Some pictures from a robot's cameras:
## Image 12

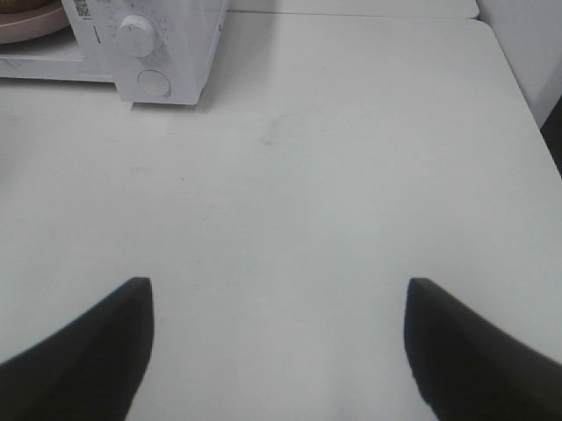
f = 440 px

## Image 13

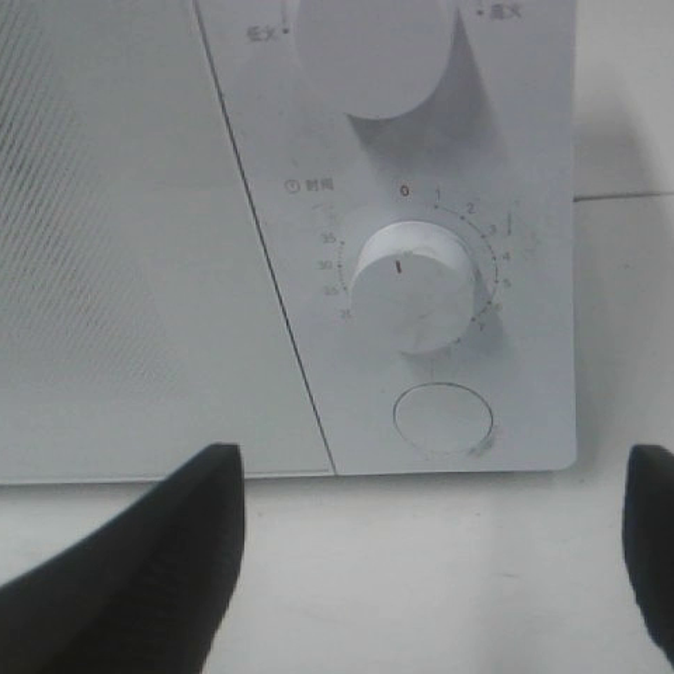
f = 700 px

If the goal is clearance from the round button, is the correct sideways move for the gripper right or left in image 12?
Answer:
right
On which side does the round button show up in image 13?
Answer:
right
